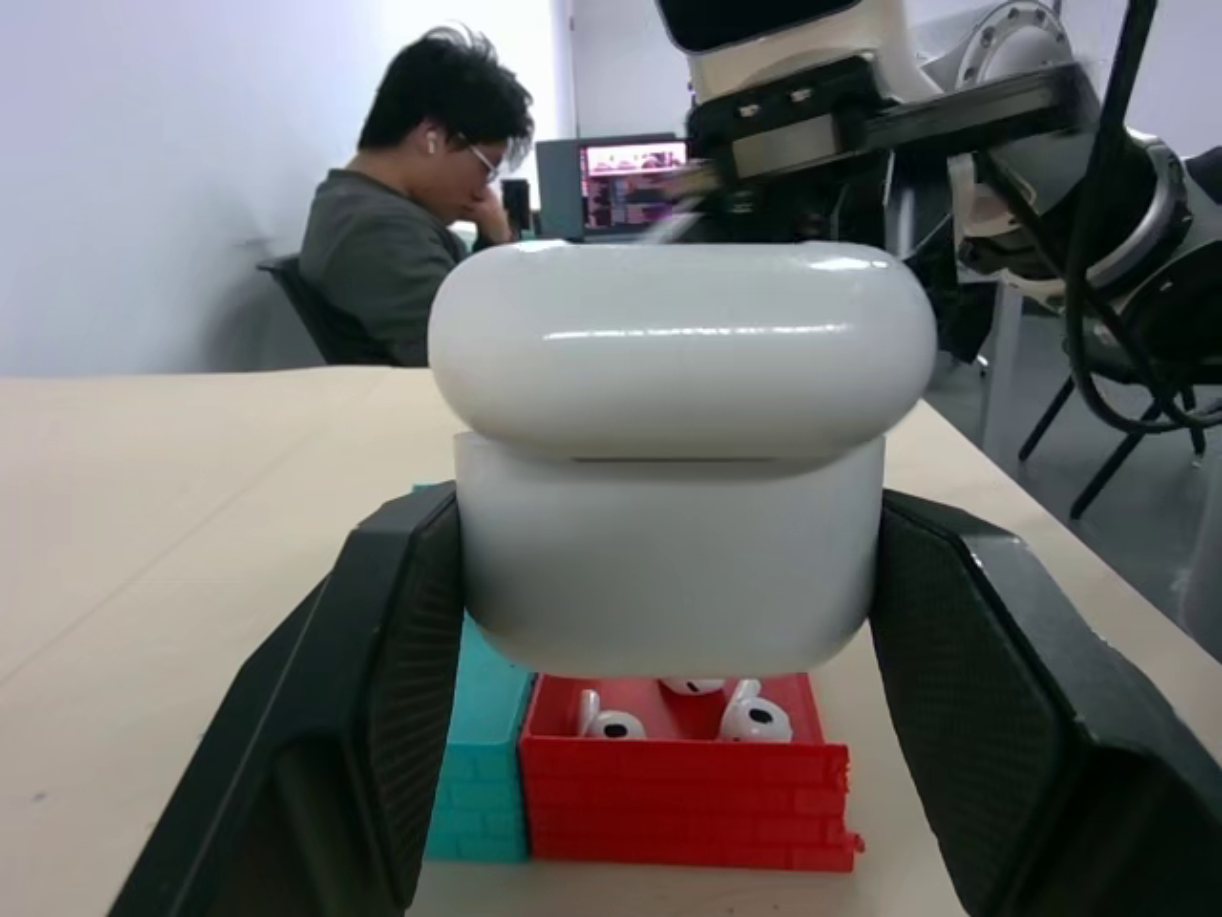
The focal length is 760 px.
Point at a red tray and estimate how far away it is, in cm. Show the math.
Location: (680, 797)
Edge pixels: (524, 773), (846, 773)
Size in pixels = 846 − 524 = 322 px
True size ≈ 7.3 cm
Depth = focal length × true size ÷ size in pixels = 760 × 7.3 ÷ 322 = 17.2 cm
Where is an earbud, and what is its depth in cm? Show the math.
Location: (753, 717)
Edge pixels: (725, 709), (783, 712)
Size in pixels = √((783 − 725)² + (712 − 709)²) = 58 px
True size ≈ 1.6 cm
Depth = focal length × true size ÷ size in pixels = 760 × 1.6 ÷ 58 = 21.0 cm
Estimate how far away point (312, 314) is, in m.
1.026
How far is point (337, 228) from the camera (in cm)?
98.8
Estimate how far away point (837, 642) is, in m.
0.089
